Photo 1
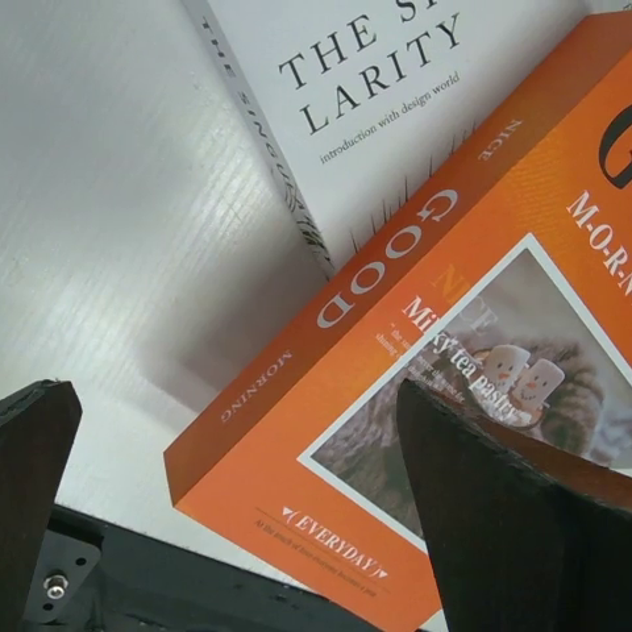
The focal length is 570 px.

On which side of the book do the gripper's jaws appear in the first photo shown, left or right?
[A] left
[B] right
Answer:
[A]
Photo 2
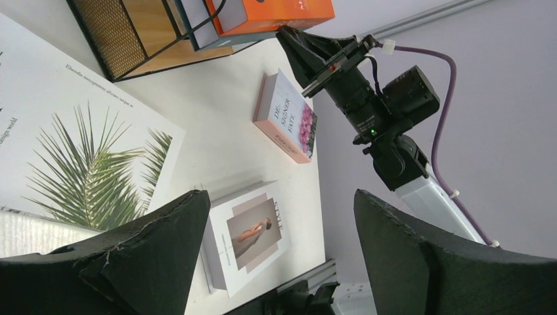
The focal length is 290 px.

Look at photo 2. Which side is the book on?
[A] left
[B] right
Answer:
[A]
